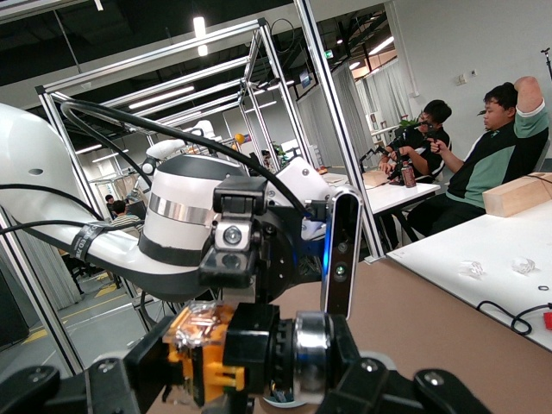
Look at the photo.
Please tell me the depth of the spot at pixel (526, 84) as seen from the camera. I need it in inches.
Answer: about 70 in
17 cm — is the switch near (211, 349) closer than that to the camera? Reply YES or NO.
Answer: YES
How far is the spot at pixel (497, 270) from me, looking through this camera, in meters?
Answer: about 0.93 m
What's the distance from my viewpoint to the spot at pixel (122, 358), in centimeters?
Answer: about 12 cm
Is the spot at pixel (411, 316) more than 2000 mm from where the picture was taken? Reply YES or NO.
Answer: NO
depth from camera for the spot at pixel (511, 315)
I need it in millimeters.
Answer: about 743 mm
